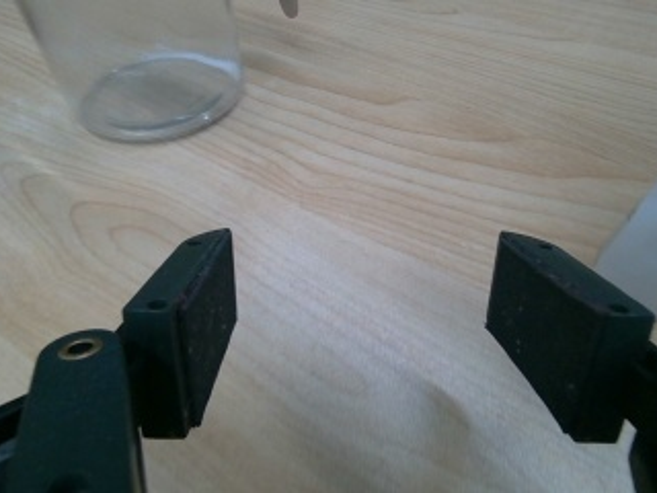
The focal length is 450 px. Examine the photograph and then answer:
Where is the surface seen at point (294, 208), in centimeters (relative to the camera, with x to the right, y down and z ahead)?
(-1.2, -1.4, 16.2)

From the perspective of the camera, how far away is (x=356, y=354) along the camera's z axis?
0.126 meters

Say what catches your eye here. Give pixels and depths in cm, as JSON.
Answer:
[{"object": "jar", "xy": [148, 70], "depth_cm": 16.2}]

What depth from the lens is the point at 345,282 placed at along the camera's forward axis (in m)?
0.142

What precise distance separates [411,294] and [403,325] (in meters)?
0.011

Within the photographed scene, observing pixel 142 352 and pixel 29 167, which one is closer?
pixel 142 352

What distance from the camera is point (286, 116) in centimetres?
19.8

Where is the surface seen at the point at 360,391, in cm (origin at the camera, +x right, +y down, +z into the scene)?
(0.9, 3.9, 12.0)

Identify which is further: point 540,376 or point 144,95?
point 144,95

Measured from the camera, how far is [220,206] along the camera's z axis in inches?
6.42

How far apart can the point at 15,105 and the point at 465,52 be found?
0.221m

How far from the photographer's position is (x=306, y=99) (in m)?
0.205

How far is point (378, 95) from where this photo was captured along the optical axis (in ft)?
0.680

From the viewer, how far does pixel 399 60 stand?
227 millimetres

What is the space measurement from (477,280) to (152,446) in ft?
0.341

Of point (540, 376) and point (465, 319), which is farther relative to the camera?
point (465, 319)

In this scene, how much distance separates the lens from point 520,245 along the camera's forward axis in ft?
0.302

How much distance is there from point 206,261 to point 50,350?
0.029 m
